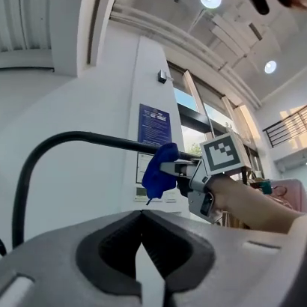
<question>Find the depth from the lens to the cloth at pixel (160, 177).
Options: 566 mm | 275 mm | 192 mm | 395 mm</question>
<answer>275 mm</answer>
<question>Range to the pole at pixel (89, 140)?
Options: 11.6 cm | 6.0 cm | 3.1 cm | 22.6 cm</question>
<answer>22.6 cm</answer>
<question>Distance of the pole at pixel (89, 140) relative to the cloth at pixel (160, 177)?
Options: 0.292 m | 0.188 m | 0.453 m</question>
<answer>0.188 m</answer>
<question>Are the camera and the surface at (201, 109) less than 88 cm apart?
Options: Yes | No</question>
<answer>No</answer>
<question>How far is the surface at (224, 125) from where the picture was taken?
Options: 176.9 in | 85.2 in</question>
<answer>85.2 in</answer>
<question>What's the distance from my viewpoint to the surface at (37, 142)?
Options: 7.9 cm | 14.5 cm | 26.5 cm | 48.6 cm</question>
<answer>48.6 cm</answer>
